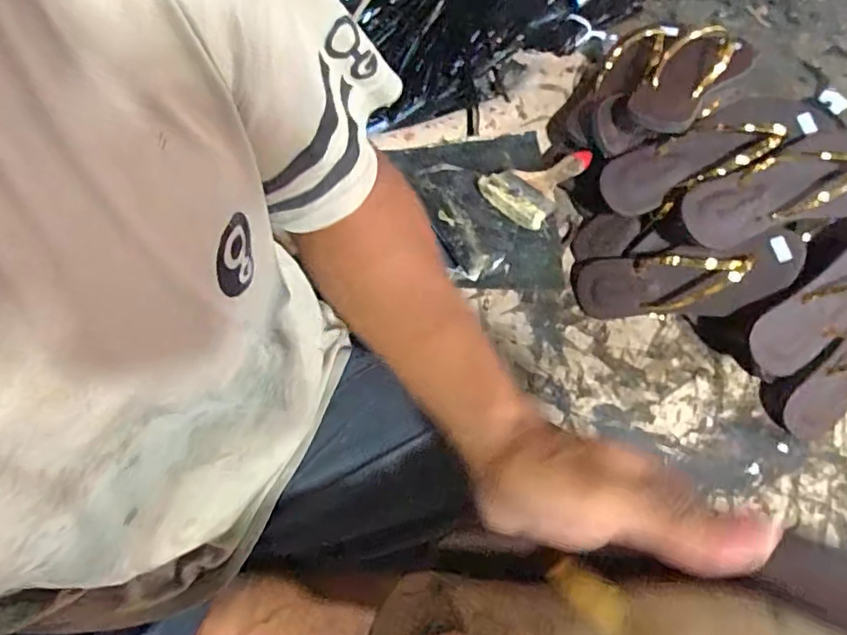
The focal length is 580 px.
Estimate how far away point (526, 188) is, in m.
0.629
